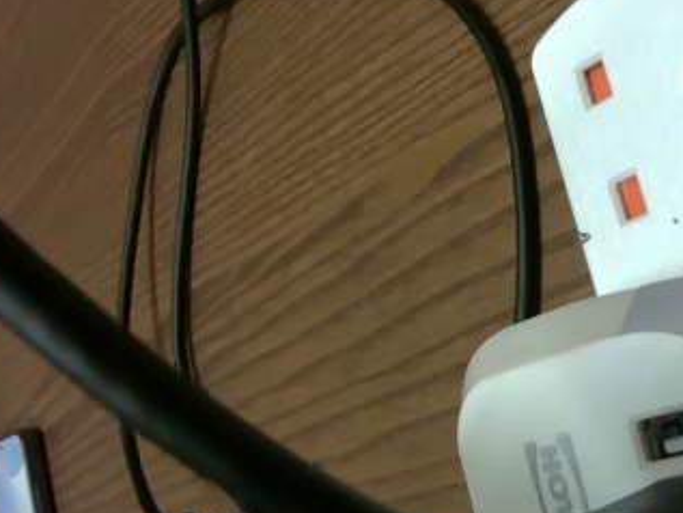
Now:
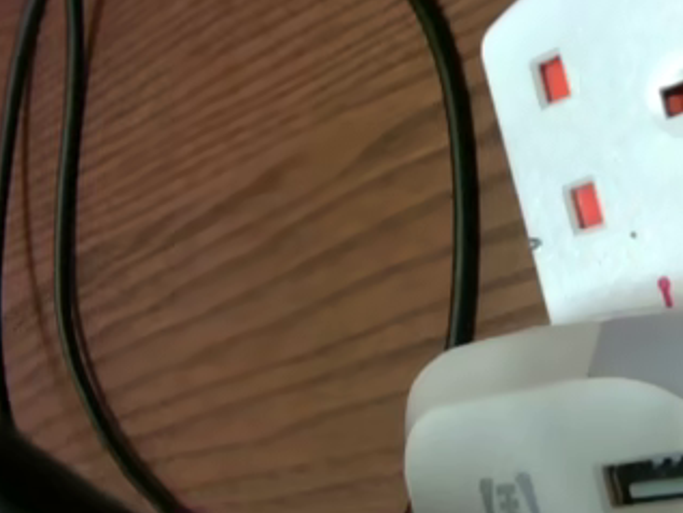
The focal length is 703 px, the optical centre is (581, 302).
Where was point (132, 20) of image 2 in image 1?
[239, 78]
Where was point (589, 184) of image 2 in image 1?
[632, 176]
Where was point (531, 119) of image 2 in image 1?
[577, 122]
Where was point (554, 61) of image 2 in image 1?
[597, 65]
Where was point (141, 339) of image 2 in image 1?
[243, 365]
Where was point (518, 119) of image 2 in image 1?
[566, 123]
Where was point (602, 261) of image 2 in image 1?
[647, 249]
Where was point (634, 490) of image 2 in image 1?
[669, 445]
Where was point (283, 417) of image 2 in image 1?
[366, 431]
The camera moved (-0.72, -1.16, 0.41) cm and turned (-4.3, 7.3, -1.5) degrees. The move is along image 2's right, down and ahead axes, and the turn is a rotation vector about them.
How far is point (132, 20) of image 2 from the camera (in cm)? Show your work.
Same point in image 1: (239, 78)
Lens distortion: small
Corrected for the turn = (239, 78) rotated by (4.3, -7.3, 1.5) degrees = (115, -13)
Parallax in y = -13 − 20 = -33 px
Pixels from centre = -13 − 302 = -315 px
Depth = (focal length × move down − pixels from centre × move ahead) / parallax = (703 × (-1.16) − (-315) × 0.41) / (-33) = (-815.48 − (-129.15)) / (-33) = -686.33 / (-33) = 20.8 cm
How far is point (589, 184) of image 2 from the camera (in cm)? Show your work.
Same point in image 1: (632, 176)
Lens distortion: small
Corrected for the turn = (632, 176) rotated by (4.3, -7.3, 1.5) degrees = (546, 121)
Parallax in y = 121 − 184 = -63 px
Pixels from centre = 121 − 302 = -181 px
Depth = (focal length × move down − pixels from centre × move ahead) / parallax = (703 × (-1.16) − (-181) × 0.41) / (-63) = (-815.48 − (-74.21)) / (-63) = -741.27 / (-63) = 11.8 cm
